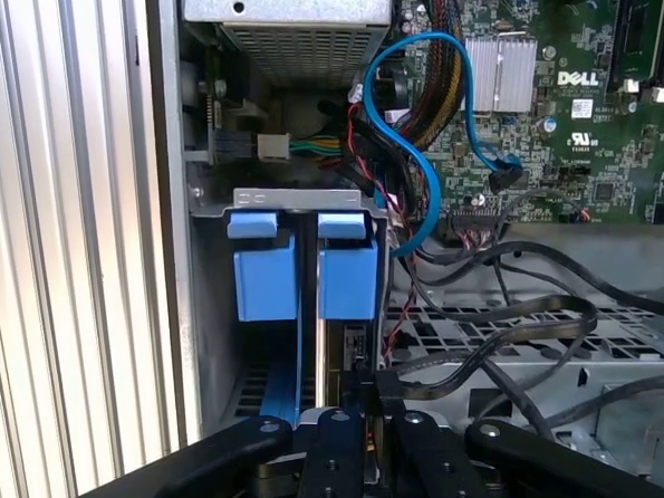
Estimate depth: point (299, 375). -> about 8 inches
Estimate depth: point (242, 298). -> about 6 inches
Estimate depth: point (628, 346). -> about 10 inches
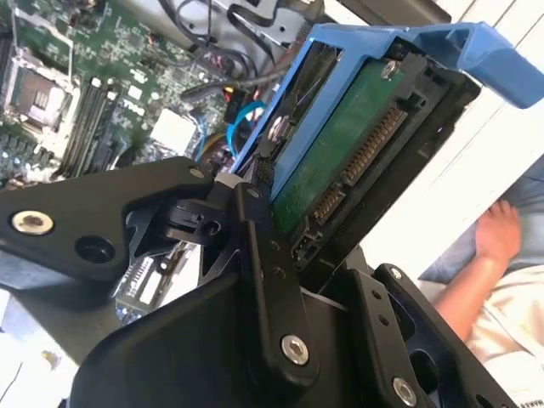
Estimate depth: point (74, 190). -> about 3 inches
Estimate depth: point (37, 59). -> about 15 inches
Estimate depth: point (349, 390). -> about 3 inches
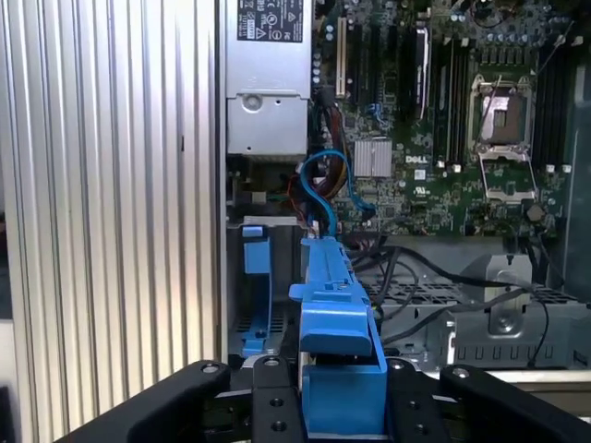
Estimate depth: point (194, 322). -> about 19 inches
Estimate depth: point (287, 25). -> about 11 inches
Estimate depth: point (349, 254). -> about 17 inches
